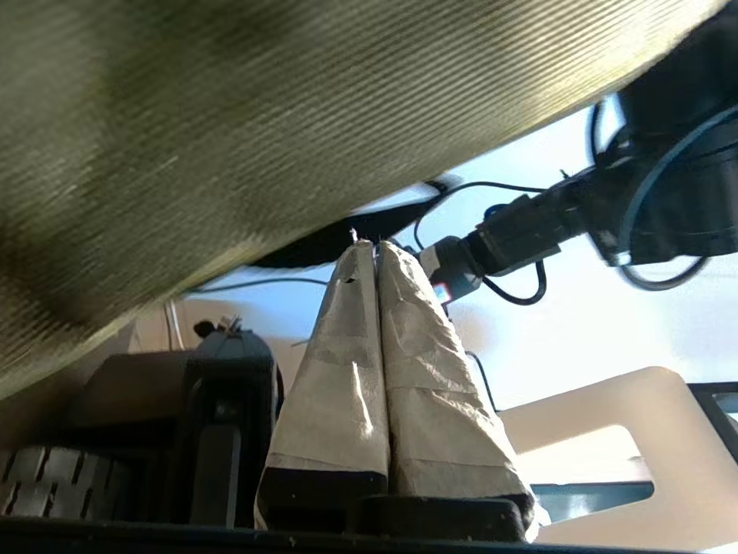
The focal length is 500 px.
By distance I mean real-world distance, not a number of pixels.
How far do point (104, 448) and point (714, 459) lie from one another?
18.95 inches

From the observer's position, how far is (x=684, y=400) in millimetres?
427

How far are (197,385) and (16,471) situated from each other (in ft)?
0.457

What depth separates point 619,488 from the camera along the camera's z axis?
0.412m

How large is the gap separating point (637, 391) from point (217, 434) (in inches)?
13.60

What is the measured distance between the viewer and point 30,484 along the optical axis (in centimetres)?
33.2

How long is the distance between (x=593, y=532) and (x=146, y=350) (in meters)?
0.661

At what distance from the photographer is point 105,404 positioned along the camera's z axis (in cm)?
45.9

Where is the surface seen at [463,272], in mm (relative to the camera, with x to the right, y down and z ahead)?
(118, -6, 659)

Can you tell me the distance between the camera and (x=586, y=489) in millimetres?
427

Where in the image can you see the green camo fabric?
(104, 153)

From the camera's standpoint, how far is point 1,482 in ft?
1.082

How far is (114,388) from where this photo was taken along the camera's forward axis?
0.483m

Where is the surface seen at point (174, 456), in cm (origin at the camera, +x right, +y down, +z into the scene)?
(-15.0, 13.7, 37.1)

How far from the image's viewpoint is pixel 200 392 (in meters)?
0.411
